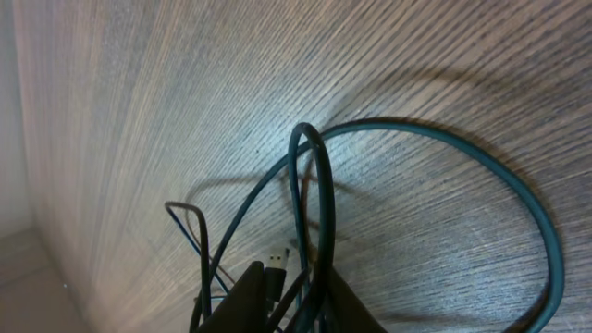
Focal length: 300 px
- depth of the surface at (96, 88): 10.9 inches.
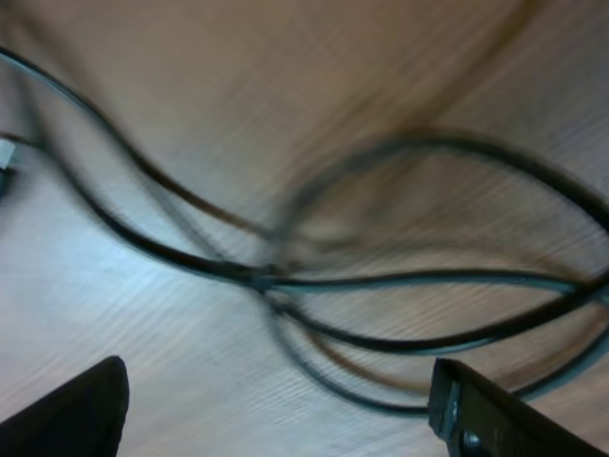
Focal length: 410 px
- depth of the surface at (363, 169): 4.7 inches.
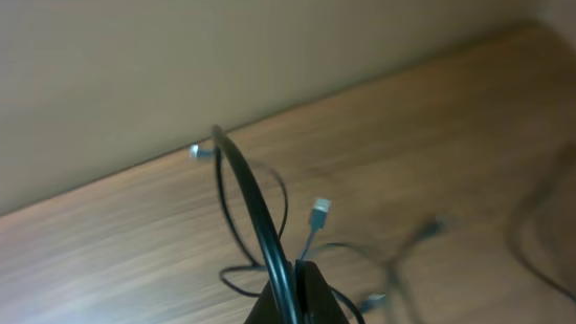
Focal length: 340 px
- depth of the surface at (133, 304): 17.2 inches.
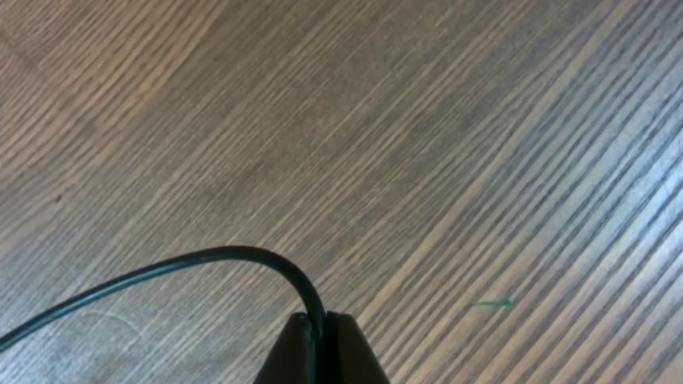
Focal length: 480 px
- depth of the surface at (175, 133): 7.3 inches.
